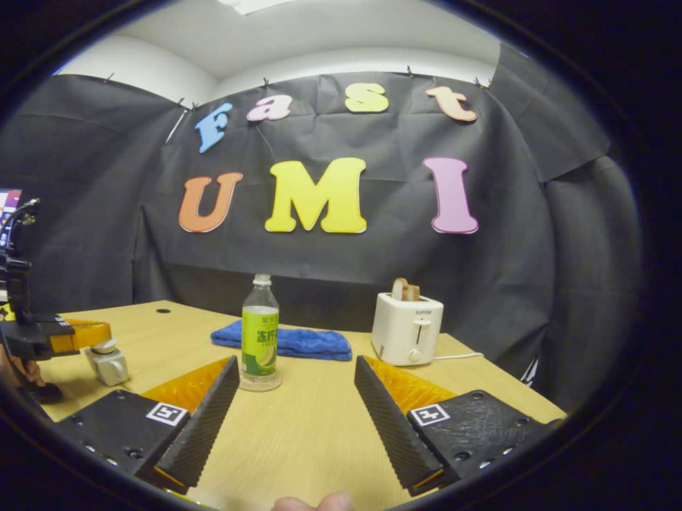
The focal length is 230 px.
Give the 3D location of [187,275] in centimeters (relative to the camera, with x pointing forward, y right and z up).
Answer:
(80.9, -64.3, -9.3)

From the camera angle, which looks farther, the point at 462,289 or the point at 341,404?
the point at 462,289

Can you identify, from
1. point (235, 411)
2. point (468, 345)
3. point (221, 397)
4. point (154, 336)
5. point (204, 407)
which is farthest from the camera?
point (468, 345)

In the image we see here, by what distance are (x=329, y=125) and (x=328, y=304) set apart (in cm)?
82.4

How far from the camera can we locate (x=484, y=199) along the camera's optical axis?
2.106ft

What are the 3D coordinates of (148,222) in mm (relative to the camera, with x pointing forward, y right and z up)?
(915, -1036, 221)

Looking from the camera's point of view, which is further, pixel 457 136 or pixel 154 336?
pixel 457 136

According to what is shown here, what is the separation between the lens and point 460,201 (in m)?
0.640

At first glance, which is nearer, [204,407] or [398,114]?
[204,407]

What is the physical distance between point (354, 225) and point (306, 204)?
191 millimetres

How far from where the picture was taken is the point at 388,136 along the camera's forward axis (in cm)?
79.3

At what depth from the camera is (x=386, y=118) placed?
0.819m

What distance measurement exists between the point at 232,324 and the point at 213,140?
3.653 ft

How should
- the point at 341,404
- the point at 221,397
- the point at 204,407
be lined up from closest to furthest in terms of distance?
the point at 204,407, the point at 221,397, the point at 341,404

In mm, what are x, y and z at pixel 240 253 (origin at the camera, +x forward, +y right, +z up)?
(784, -367, 9)

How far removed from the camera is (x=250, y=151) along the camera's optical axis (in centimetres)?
88.9

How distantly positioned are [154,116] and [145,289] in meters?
1.406

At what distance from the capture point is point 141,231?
2.941 ft

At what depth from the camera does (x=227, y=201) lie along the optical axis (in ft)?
2.769

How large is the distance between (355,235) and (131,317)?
0.829m

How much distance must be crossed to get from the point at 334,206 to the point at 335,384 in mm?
605

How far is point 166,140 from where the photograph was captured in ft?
3.490

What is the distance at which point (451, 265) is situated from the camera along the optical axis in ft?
2.140
